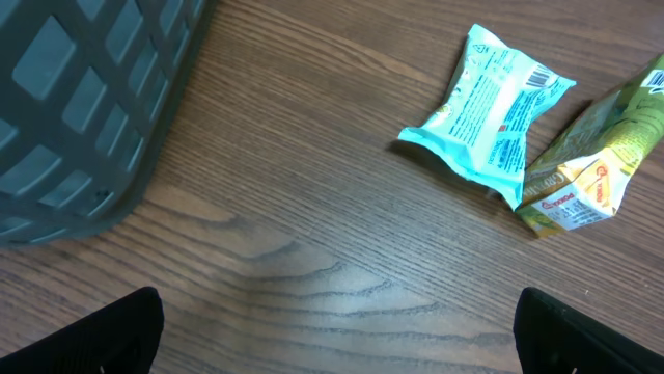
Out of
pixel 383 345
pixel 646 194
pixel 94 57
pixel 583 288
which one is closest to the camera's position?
pixel 94 57

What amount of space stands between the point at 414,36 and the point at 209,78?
165 mm

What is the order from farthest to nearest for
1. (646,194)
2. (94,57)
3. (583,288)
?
1. (646,194)
2. (583,288)
3. (94,57)

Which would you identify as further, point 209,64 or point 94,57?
point 209,64

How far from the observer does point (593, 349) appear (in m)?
0.06

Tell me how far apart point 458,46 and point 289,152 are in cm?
16.7

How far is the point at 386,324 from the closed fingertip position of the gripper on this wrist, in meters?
0.12

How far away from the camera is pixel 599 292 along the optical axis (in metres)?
0.21

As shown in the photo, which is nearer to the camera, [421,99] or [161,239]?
[161,239]

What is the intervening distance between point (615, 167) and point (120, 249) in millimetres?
279

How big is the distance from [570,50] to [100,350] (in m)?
0.36

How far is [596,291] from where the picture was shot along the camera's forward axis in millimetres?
215

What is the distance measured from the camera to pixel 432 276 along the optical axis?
8.22 inches

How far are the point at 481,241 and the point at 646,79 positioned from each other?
13.3 cm

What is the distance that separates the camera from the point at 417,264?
0.690 ft

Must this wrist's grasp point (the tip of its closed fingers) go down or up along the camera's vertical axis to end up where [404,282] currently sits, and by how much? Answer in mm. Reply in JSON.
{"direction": "down", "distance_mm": 24}

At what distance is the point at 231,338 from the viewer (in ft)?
0.61

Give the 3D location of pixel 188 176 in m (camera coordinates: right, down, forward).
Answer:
(-0.094, -0.008, 0.216)

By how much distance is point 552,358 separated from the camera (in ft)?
0.23

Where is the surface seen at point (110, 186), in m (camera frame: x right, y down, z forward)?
(-0.103, -0.001, 0.155)

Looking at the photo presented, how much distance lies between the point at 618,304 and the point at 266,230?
0.23 meters

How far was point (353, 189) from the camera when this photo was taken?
0.22 metres

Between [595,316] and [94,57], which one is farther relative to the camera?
[595,316]

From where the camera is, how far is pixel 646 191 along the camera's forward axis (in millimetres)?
244

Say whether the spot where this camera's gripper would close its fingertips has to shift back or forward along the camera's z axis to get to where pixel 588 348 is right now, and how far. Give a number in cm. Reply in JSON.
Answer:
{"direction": "back", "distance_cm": 3.2}

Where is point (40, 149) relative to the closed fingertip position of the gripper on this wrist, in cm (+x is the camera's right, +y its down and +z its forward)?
(-9.3, -4.6, 1.1)

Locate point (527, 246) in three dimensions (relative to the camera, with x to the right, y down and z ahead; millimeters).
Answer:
(128, 39, 221)
